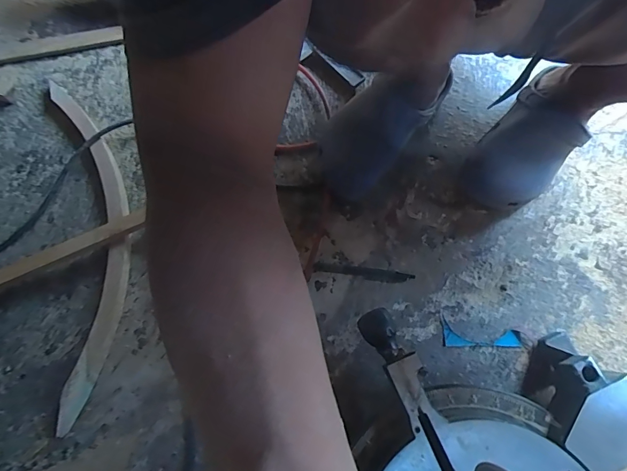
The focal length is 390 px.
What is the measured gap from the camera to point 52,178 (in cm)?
57.2

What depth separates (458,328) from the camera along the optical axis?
0.51m

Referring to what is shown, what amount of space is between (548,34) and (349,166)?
0.865 ft

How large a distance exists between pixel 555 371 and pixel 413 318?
18.2 cm

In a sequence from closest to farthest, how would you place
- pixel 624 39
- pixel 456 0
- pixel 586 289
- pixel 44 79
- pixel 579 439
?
pixel 456 0, pixel 624 39, pixel 579 439, pixel 586 289, pixel 44 79

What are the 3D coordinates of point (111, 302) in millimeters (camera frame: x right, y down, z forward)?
(-263, 87, 503)

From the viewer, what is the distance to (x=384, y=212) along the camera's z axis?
55.9 centimetres

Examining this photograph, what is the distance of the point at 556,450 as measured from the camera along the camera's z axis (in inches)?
15.08

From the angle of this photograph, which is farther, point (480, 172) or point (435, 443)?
point (480, 172)

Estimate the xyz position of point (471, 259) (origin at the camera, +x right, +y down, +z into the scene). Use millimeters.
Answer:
(218, 34, 536)

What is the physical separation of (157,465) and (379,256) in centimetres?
37.8

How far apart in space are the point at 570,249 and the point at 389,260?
0.26 meters

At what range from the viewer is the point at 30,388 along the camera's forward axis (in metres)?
0.48

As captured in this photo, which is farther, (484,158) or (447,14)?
(484,158)

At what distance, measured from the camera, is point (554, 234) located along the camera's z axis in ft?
1.80

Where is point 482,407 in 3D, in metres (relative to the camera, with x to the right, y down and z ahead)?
(0.184, 0.187, 0.421)

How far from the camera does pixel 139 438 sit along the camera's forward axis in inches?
18.47

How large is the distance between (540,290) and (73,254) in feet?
2.06

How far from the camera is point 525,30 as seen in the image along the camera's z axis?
0.41m

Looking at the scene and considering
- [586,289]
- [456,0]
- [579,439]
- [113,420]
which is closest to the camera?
[456,0]

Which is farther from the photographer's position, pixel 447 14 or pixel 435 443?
pixel 435 443

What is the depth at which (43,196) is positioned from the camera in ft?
1.84

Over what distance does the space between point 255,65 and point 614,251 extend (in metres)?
0.58
